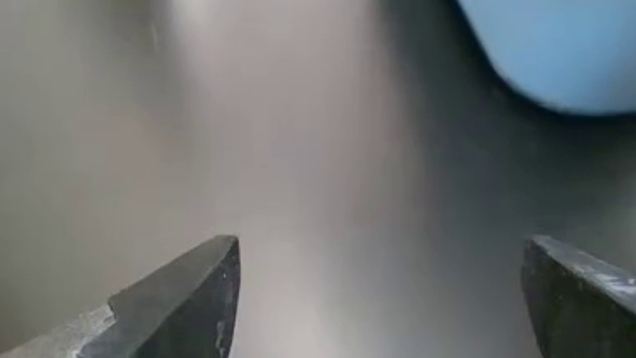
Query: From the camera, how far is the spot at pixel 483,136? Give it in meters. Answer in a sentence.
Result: Looking through the camera, the spot at pixel 483,136 is about 0.256 meters away.
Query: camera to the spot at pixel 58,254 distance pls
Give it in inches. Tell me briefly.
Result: The spot at pixel 58,254 sits 7.6 inches from the camera.
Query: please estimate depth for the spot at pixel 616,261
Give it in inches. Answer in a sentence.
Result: Relative to the camera, the spot at pixel 616,261 sits at a depth of 8.8 inches.
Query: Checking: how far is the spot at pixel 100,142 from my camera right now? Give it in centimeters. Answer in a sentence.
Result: Relative to the camera, the spot at pixel 100,142 sits at a depth of 22.4 centimeters.
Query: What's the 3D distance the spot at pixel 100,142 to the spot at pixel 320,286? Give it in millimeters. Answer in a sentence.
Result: Measured point to point, the spot at pixel 100,142 and the spot at pixel 320,286 are 108 millimeters apart.
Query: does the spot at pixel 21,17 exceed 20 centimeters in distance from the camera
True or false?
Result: true
